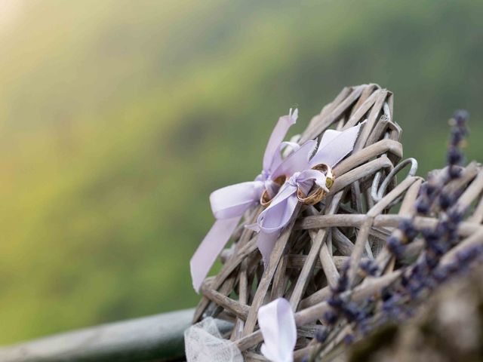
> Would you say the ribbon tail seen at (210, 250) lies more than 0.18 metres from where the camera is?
Yes
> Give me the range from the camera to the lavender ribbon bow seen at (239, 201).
The lavender ribbon bow seen at (239, 201) sits 0.414 metres from the camera.
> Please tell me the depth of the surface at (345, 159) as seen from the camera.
Seen from the camera, the surface at (345, 159) lies at a depth of 0.377 metres.
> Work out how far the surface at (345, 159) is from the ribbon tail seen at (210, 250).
The estimated distance from the ribbon tail seen at (210, 250) to the surface at (345, 159) is 0.096 metres.
